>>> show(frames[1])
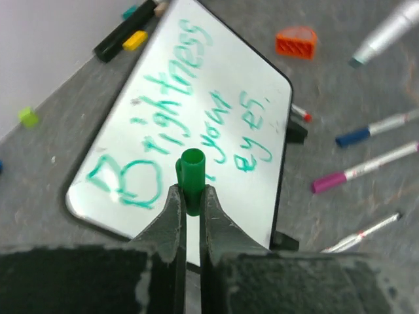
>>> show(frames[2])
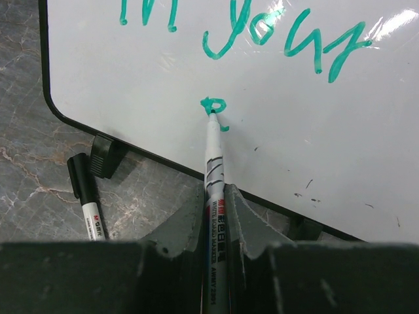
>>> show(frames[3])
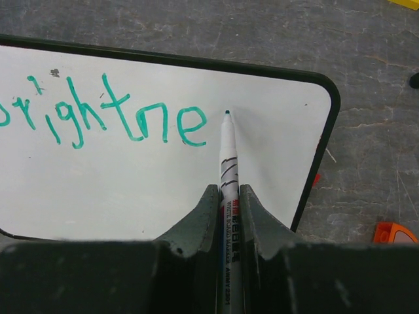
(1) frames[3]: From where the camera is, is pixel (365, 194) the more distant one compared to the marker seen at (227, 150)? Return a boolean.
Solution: true
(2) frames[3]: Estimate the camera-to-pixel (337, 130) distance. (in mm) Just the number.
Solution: 333
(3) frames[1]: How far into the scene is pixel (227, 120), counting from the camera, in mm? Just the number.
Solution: 318
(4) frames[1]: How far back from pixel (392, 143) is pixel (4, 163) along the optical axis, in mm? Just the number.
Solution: 132
